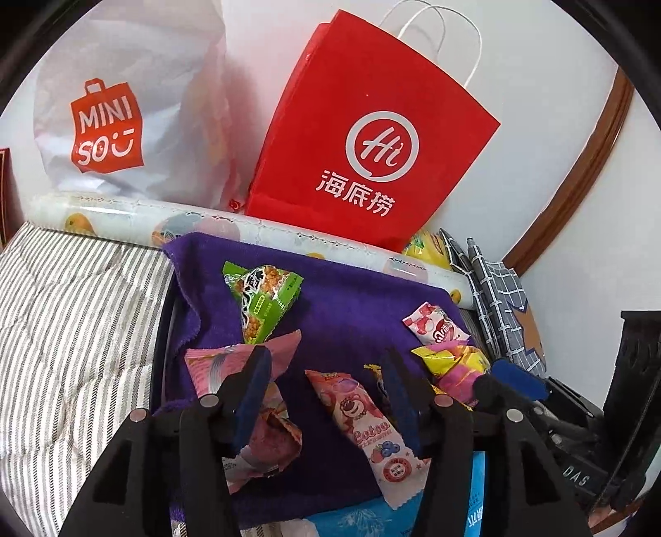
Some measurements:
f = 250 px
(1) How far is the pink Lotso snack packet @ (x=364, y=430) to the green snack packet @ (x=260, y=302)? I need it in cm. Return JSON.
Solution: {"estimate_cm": 10.7}
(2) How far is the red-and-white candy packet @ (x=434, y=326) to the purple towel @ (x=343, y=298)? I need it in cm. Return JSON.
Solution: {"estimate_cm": 11.4}
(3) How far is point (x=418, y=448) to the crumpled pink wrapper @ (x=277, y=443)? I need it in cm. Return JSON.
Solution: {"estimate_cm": 7.0}
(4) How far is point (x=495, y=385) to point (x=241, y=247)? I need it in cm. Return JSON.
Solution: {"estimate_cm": 22.3}
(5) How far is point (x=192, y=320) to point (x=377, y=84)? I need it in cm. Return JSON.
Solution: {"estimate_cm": 26.7}
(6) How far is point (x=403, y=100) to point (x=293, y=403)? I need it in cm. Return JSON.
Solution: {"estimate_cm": 29.6}
